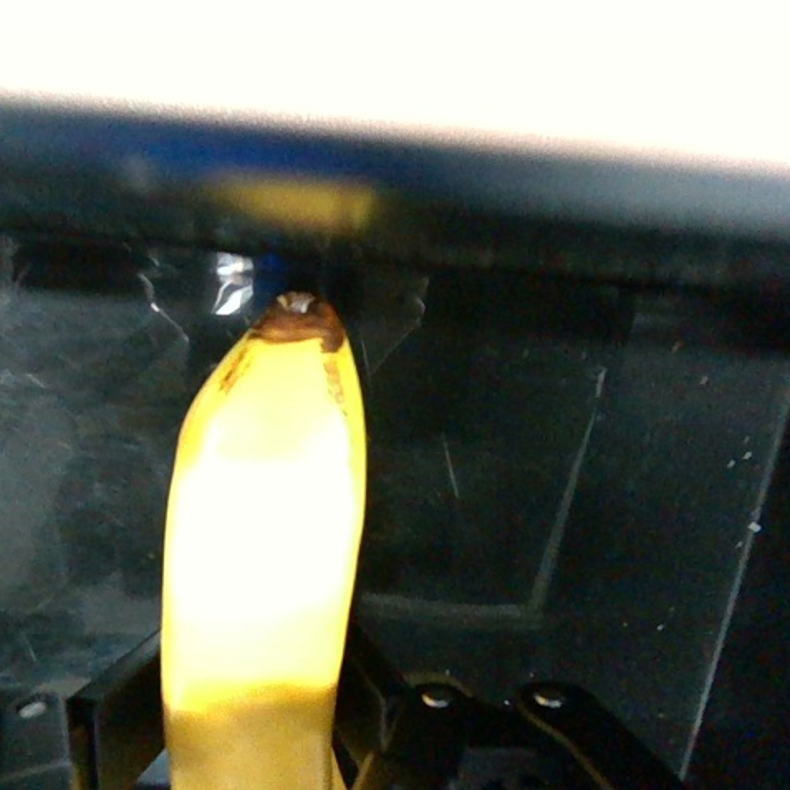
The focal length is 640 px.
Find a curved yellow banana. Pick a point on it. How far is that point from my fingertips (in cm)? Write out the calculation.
Where the fingertips would meet: pixel (261, 642), depth ≈ 16.4 cm
Curved yellow banana: pixel (269, 482), depth ≈ 10.4 cm
Ahead = object depth − fingertip depth = 10.4 − 16.4 = -6.0 cm
Right of the fingertips ≈ 0.5 cm
Down from the fingertips ≈ -4.9 cm
Total distance = √(ahead² + right² + down²) = √((-6.0)² + 0.5² + (-4.9)²) = 7.8 cm
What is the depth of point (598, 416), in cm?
14.4
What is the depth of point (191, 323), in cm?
13.6
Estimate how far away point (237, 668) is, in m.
0.11
